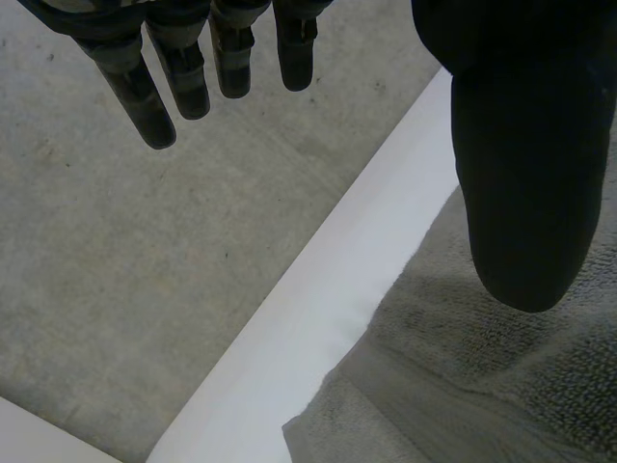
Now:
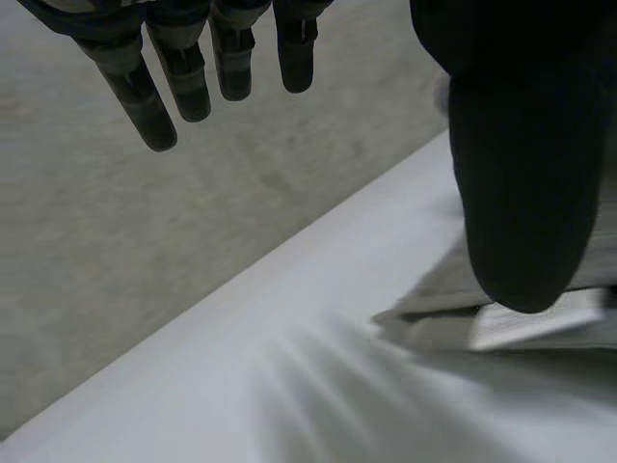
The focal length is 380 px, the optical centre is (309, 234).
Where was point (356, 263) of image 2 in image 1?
[429, 194]
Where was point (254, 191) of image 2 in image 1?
[293, 163]
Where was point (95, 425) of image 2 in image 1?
[232, 419]
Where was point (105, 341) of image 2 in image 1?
[204, 346]
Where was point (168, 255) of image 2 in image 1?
[233, 249]
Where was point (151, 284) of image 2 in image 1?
[227, 281]
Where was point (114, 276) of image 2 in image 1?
[191, 284]
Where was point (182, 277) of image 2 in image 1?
[253, 266]
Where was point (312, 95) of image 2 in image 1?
[319, 48]
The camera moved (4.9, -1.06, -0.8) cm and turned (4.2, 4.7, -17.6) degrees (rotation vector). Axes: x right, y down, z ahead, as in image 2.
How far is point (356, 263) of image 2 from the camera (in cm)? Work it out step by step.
Same point in image 1: (429, 194)
Lens distortion: small
Without the rotation = (429, 194) rotated by (-4.2, -4.7, 17.6) degrees = (398, 255)
Shift in x = 398 - 356 = 42 px
Pixels from centre = 398 - 309 = 89 px
Depth = (focal length * move right - pixels from centre * move ahead) / shift = (380 * 4.9 - 89 * (-0.8)) / 42 = (1862 - (-71.2)) / 42 = 1933.2 / 42 = 46.0 cm
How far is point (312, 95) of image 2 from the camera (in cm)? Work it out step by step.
Same point in image 1: (319, 48)
Lens distortion: small
Without the rotation = (319, 48) rotated by (-4.2, -4.7, 17.6) degrees = (338, 88)
Shift in x = 338 - 312 = 26 px
Pixels from centre = 338 - 309 = 29 px
Depth = (focal length * move right - pixels from centre * move ahead) / shift = (380 * 4.9 - 29 * (-0.8)) / 26 = (1862 - (-23.2)) / 26 = 1885.2 / 26 = 72.5 cm
